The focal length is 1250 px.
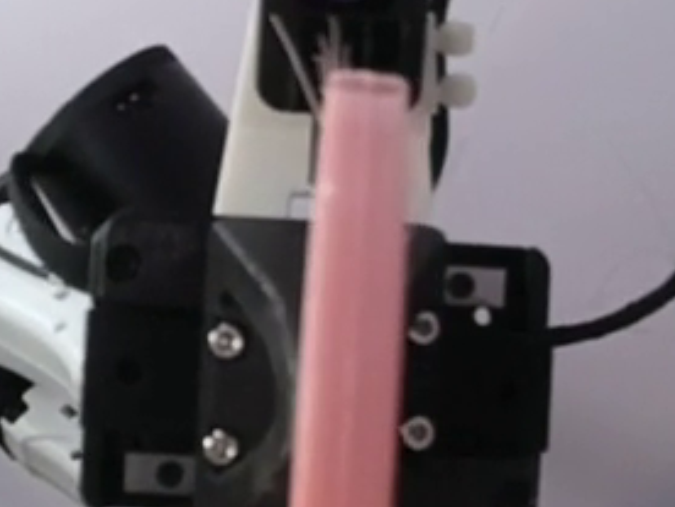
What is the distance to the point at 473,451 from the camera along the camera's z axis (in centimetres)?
26.4

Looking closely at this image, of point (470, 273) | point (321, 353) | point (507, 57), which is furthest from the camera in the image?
point (507, 57)

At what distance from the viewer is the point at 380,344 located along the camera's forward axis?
0.123 m

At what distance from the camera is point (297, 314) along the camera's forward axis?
20.9cm

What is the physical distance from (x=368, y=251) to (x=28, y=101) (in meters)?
0.619

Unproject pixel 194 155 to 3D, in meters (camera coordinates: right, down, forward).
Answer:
(-0.039, -0.027, 0.339)

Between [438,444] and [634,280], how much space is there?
503 millimetres

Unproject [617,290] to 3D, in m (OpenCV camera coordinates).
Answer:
(0.168, 0.022, 0.736)

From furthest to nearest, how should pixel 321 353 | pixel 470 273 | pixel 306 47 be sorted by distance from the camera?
pixel 470 273 → pixel 306 47 → pixel 321 353

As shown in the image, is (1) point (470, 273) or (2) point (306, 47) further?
(1) point (470, 273)

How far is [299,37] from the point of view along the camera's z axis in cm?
25.4

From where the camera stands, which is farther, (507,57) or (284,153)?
(507,57)

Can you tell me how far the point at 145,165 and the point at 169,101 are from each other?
20 mm

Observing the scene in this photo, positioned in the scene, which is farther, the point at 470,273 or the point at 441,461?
the point at 470,273

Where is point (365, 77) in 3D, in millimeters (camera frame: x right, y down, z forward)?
(3, -22, 154)

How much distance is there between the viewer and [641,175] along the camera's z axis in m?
0.719

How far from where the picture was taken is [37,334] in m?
0.477

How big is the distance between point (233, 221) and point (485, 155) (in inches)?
19.32

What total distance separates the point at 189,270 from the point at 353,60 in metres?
0.056

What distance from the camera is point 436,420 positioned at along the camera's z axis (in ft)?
0.848

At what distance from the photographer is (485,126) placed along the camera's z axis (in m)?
0.717

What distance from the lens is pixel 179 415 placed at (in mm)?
268

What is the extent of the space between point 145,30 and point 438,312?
48.5cm
